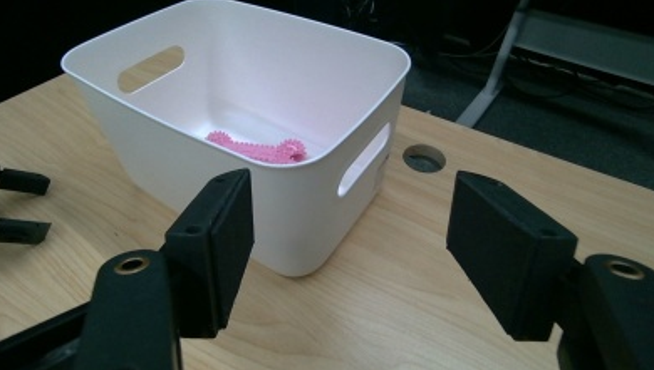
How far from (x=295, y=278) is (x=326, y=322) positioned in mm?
47

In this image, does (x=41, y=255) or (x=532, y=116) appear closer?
(x=41, y=255)

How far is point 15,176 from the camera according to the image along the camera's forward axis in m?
0.364

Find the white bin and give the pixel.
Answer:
(243, 151)

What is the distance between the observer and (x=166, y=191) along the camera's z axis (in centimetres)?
33.4

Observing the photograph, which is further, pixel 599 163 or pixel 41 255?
pixel 599 163

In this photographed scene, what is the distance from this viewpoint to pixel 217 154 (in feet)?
0.740

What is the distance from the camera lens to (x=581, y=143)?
1431mm

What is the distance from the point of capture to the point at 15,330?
11.37 inches

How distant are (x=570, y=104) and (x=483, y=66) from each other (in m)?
0.434

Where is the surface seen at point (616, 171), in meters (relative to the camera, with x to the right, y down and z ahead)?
(1.043, -0.048, 1.321)

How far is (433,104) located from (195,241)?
5.408 feet

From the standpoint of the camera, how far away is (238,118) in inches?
18.34

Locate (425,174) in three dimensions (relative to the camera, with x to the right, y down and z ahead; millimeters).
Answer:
(110, -11, 410)

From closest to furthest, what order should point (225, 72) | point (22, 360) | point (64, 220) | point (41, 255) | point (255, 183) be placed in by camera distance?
point (22, 360) < point (255, 183) < point (41, 255) < point (64, 220) < point (225, 72)

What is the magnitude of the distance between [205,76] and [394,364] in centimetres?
36.8

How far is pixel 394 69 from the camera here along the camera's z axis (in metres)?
0.317

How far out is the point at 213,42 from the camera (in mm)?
415
